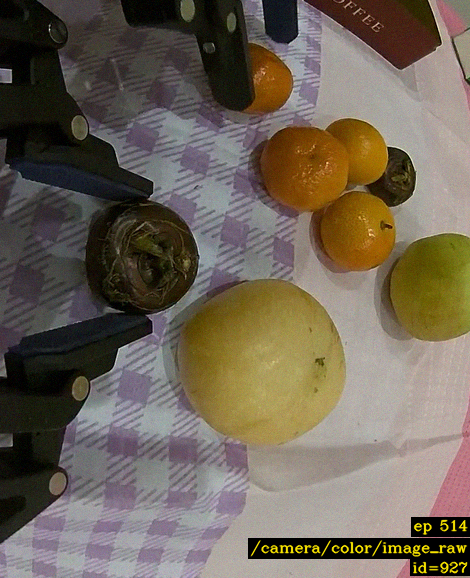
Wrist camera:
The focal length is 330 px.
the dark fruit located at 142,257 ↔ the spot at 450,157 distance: 11.7 inches
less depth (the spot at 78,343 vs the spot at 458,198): the spot at 78,343
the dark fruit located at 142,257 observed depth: 4.3 inches
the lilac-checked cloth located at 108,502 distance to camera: 4.2 inches
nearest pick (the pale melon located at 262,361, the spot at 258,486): the pale melon located at 262,361
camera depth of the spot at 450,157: 9.8 inches
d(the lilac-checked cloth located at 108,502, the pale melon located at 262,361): 3.4 inches
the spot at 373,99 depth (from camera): 7.9 inches
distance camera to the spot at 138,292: 4.3 inches
